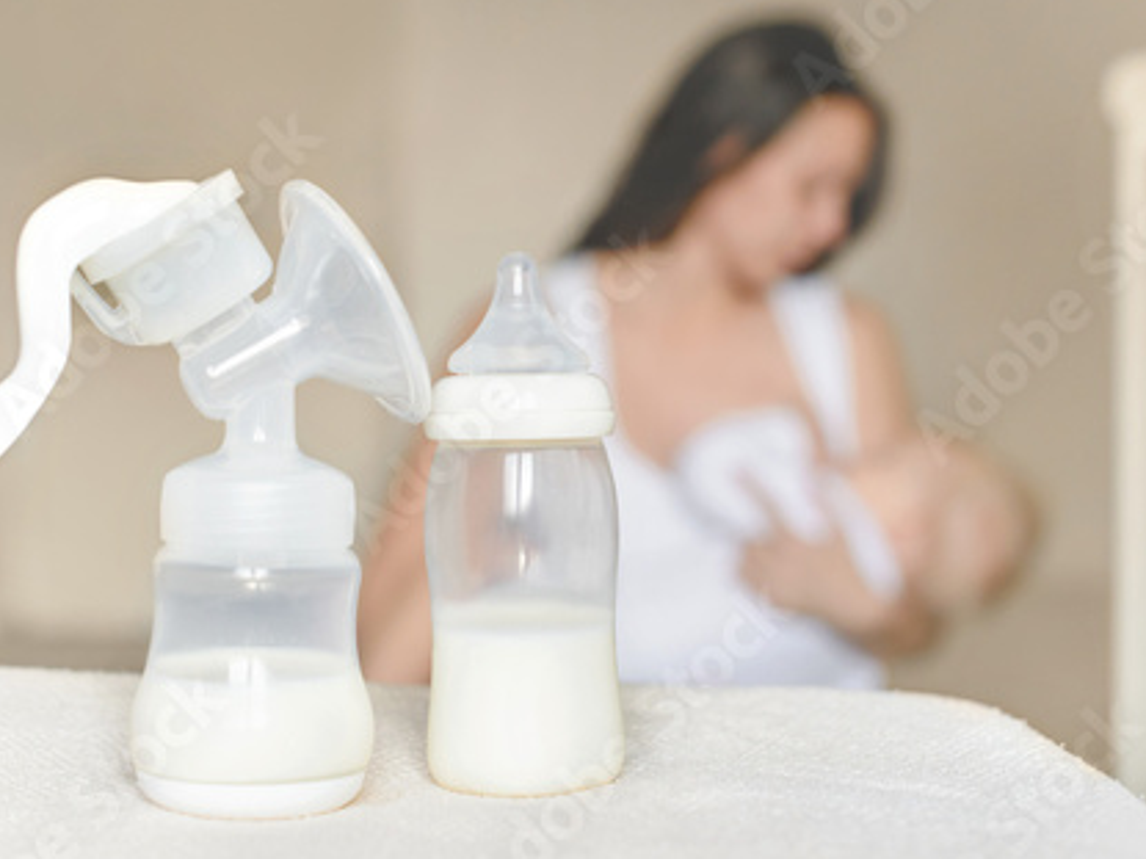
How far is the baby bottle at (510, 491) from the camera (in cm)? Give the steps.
Edge pixels: (517, 253), (527, 798)
Real size: about 14.7 cm
Apparent size = sqrt((527 - 517)^2 + (798 - 253)^2) = 545 px
Focal length: about 3280 px
Depth = focal length * real size / apparent size = 3280 * 14.7 / 545 = 88.5 cm
